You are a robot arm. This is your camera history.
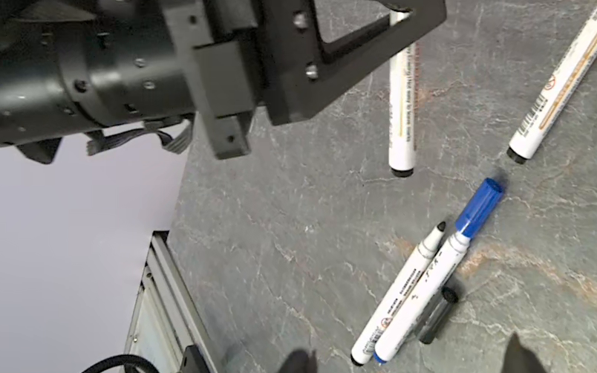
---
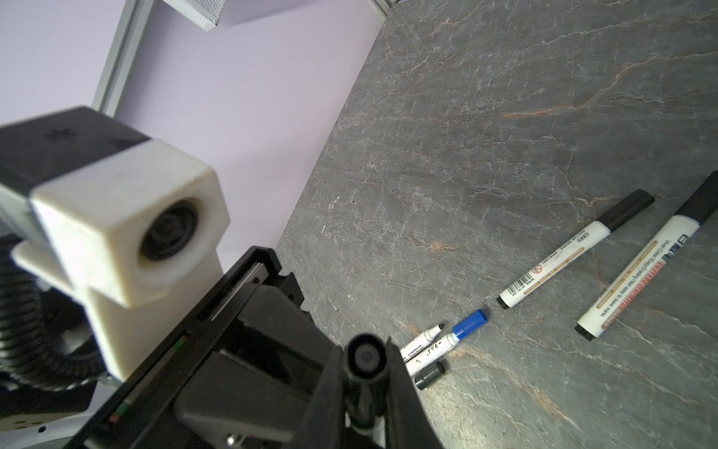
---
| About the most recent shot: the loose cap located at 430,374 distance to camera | 0.27 metres |
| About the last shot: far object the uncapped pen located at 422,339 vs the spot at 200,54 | the spot at 200,54 |
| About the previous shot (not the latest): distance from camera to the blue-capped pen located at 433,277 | 0.31 metres |
